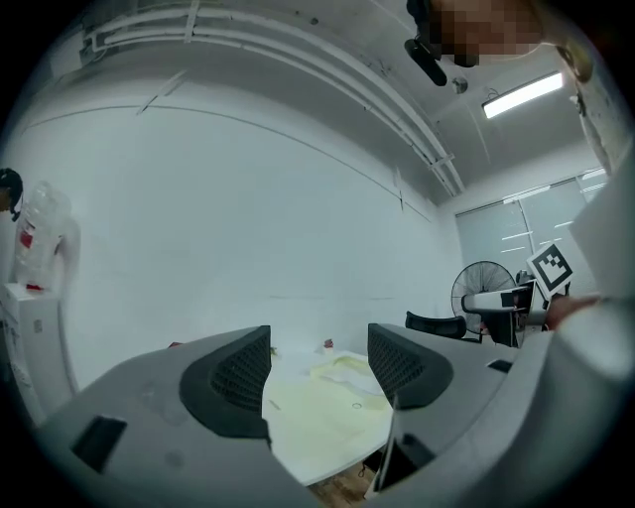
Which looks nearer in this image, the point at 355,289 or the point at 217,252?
the point at 217,252

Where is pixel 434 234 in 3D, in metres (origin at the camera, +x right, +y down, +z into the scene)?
(1.730, -0.284, 1.934)

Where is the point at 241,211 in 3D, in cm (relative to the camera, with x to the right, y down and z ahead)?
(-39.2, -21.0, 68.9)

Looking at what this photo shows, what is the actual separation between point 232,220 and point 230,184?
0.689 feet

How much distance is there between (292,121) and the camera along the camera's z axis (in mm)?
958

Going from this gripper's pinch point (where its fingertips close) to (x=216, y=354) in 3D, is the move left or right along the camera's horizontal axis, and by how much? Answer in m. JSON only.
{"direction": "left", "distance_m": 0.051}

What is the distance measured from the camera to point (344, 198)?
3.498 ft

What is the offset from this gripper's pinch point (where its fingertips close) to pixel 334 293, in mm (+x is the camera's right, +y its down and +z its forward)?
(84, 186, 769)

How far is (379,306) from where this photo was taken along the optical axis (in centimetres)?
105.7

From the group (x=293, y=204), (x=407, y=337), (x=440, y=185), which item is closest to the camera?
(x=407, y=337)

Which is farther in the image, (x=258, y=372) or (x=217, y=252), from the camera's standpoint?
(x=217, y=252)

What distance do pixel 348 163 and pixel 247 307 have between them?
1309 mm

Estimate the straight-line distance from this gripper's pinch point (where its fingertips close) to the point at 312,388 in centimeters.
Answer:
51.5

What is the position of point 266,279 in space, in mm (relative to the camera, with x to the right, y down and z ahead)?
(-259, 126, 700)

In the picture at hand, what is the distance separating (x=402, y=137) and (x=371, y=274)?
1505 millimetres

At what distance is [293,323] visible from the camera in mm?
722

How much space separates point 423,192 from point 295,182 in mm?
2206

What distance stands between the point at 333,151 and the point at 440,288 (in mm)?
2192

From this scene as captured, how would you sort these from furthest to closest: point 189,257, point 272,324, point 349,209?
point 349,209, point 272,324, point 189,257

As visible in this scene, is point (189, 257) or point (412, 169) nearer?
point (189, 257)

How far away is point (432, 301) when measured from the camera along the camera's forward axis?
1570mm

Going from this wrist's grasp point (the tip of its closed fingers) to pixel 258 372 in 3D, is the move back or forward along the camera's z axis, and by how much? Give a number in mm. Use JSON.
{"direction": "back", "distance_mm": 41}

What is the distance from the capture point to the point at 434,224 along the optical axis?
2.02m

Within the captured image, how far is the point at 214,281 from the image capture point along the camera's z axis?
579mm

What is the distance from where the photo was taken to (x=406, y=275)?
1.31 m

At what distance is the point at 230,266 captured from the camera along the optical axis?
62.7cm

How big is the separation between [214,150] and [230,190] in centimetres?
29.7
